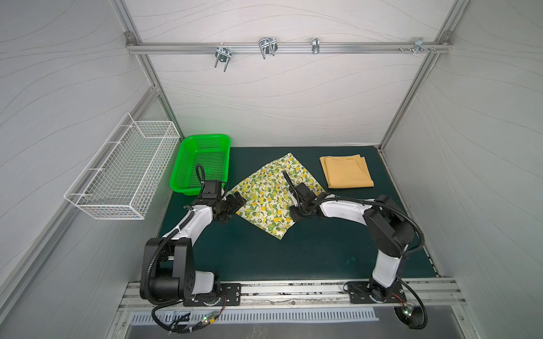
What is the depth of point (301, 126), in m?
1.172
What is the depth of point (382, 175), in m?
1.125
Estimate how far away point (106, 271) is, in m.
0.674
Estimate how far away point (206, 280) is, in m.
0.614
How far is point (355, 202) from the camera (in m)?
0.591
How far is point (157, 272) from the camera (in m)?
0.437
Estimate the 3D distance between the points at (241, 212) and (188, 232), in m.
0.461
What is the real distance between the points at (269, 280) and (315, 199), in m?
0.366
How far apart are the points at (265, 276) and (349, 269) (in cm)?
33.5
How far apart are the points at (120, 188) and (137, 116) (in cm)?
28.8
